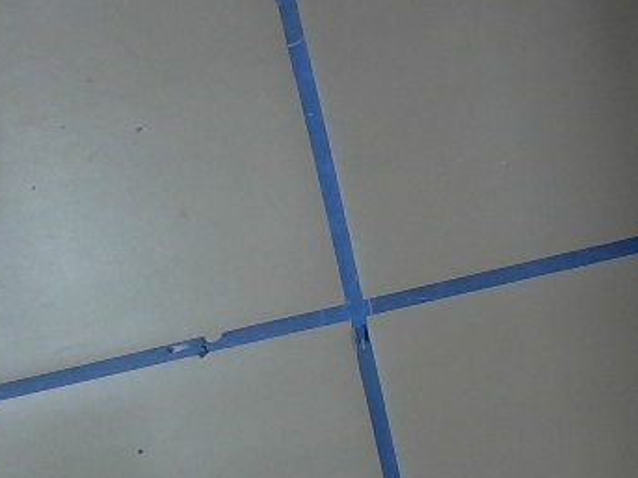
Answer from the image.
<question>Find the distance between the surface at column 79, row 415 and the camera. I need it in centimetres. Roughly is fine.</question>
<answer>The surface at column 79, row 415 is at a depth of 51 cm.</answer>
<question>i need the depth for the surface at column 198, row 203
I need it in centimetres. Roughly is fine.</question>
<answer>The camera is separated from the surface at column 198, row 203 by 48 cm.</answer>
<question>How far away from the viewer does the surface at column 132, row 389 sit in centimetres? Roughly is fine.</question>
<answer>Looking through the camera, the surface at column 132, row 389 is about 51 cm away.</answer>
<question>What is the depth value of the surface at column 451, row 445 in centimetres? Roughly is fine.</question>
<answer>As far as I can tell, the surface at column 451, row 445 is 53 cm from the camera.</answer>
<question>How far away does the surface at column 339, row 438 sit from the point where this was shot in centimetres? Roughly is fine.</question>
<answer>Looking through the camera, the surface at column 339, row 438 is about 52 cm away.</answer>
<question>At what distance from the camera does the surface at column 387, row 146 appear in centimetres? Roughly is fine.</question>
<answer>The surface at column 387, row 146 sits 48 cm from the camera.</answer>
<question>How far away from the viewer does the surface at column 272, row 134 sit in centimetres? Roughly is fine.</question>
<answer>The scene depth at the surface at column 272, row 134 is 47 cm.</answer>
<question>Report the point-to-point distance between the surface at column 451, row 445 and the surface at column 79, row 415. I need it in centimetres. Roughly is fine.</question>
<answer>Straight-line distance, the surface at column 451, row 445 to the surface at column 79, row 415: 22 cm.</answer>
